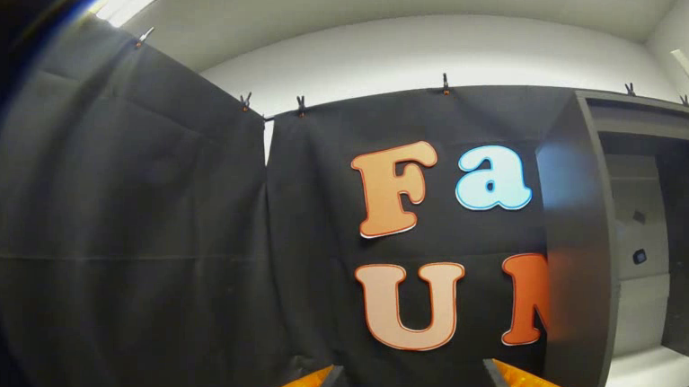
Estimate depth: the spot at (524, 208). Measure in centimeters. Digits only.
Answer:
70.3
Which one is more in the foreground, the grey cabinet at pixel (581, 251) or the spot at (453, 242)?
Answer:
grey cabinet at pixel (581, 251)
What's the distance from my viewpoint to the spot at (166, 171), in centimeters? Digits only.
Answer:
61.1
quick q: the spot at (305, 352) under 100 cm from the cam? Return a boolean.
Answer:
true
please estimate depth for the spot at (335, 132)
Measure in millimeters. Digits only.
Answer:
1026
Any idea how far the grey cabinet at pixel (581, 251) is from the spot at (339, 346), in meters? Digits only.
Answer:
0.805
